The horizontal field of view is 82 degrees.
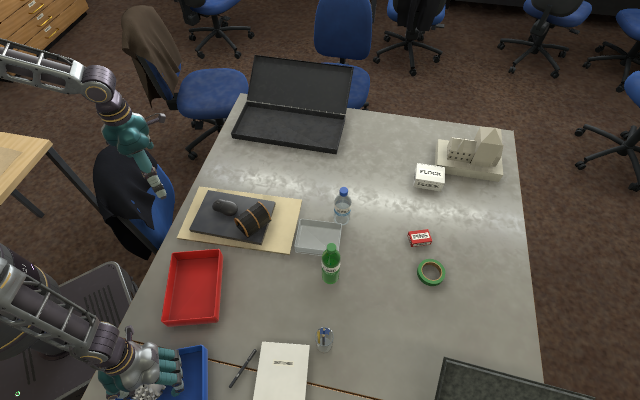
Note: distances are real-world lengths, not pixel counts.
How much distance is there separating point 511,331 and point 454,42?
9.830 ft

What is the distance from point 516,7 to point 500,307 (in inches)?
146.99

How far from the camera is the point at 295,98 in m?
1.86

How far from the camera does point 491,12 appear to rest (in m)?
3.76

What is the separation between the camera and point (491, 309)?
4.265 ft

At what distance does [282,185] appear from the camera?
63.92 inches

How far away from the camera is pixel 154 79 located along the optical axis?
6.860 ft

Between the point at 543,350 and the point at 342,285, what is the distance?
1.27 metres

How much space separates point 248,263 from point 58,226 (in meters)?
1.67

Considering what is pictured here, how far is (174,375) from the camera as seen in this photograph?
106.2 centimetres

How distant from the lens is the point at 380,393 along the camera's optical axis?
1151 mm

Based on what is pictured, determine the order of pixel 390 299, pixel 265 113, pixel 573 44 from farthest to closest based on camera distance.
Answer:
pixel 573 44, pixel 265 113, pixel 390 299

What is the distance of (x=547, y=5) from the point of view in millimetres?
2690

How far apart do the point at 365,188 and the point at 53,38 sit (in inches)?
139.80

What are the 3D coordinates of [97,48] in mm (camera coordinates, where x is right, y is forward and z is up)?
(-2091, 3448, 1424)

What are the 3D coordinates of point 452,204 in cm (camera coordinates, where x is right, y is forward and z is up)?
(56.3, 155.9, -1.9)

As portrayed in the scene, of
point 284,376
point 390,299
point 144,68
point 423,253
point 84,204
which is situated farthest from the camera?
point 84,204

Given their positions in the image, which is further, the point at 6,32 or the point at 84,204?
the point at 6,32

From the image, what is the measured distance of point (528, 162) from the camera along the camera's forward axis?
2604mm

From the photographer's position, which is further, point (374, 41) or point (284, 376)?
point (374, 41)

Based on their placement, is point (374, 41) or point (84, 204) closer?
point (84, 204)

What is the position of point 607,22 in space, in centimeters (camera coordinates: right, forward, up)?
(285.0, 363.7, 176.0)

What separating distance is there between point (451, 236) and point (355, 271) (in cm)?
42.0
